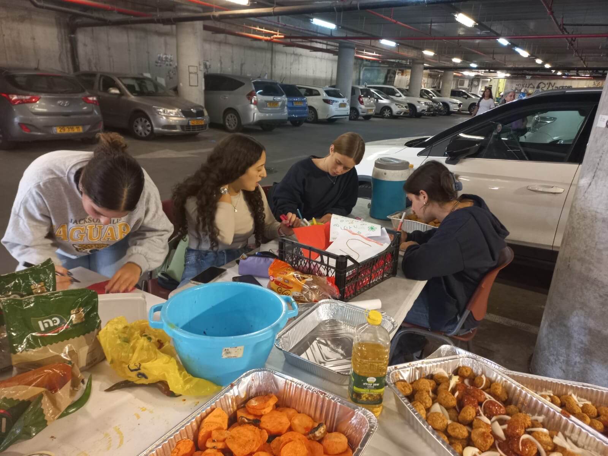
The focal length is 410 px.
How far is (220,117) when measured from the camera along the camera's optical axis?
1120 centimetres

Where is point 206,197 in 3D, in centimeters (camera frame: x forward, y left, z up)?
(222, 53, 17)

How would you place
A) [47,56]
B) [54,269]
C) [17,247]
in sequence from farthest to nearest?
[47,56] > [17,247] > [54,269]

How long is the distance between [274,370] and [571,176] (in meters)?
3.10

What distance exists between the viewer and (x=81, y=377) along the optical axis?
1.12 metres

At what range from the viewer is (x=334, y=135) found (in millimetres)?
11195

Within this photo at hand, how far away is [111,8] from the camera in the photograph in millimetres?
9469

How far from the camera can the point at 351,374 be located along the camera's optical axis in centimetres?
115

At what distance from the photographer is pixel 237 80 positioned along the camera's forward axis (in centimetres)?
1053

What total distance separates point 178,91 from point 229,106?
1.62 metres

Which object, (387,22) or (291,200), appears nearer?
(291,200)

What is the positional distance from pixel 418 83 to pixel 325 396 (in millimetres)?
22521

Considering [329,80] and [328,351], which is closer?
[328,351]

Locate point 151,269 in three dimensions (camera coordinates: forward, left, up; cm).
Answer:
(215, 80, -22)

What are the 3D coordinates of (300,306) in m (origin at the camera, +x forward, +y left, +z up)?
(1.60, 0.01, -0.31)

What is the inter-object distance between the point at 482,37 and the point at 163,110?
365 inches

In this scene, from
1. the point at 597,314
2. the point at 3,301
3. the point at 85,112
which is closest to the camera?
the point at 3,301

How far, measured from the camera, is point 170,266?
7.78 ft

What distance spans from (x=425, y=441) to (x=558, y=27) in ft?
46.8

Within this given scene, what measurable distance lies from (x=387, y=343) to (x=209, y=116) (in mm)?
11095

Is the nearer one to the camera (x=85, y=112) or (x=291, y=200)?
(x=291, y=200)

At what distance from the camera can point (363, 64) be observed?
24906 millimetres

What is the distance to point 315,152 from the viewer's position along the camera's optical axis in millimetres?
8883
